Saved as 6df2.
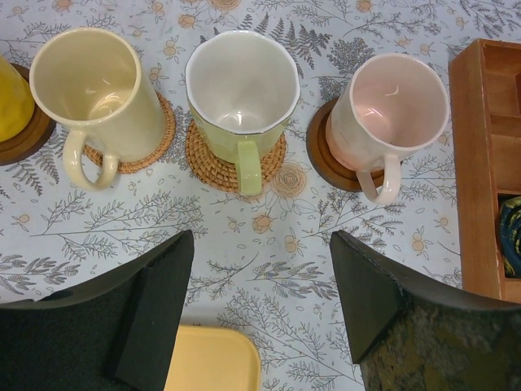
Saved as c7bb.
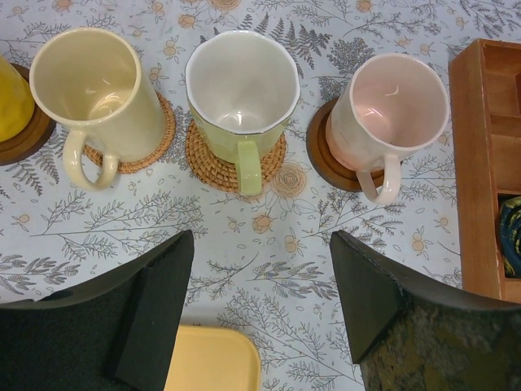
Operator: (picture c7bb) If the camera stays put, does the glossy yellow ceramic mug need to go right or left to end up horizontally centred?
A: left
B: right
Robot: B
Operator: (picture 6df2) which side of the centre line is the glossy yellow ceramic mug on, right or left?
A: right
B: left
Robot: B
